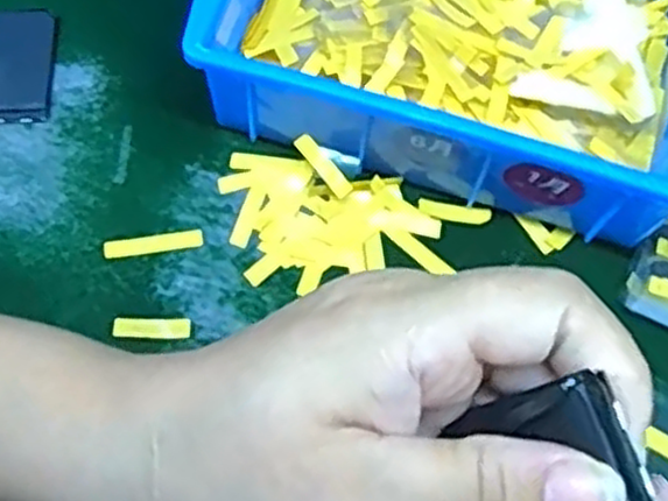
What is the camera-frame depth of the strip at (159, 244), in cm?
34.0
